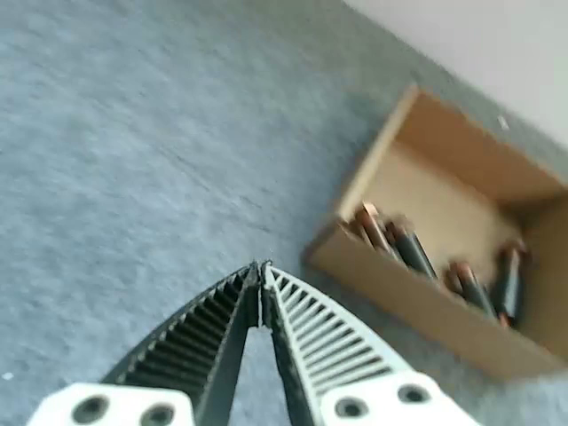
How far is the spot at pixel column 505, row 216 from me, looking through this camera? It's 31.5 cm away.
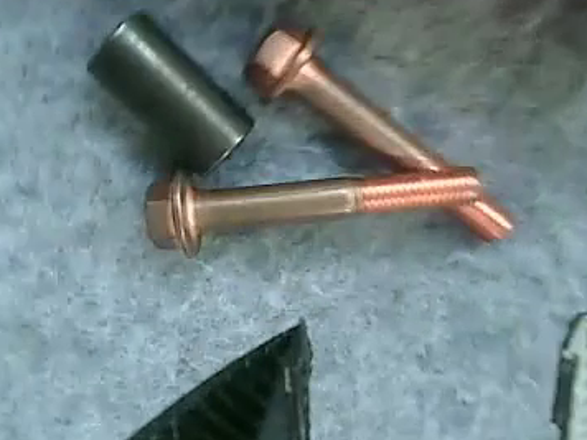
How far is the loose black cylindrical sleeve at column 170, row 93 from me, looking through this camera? It's 15.8 cm away.
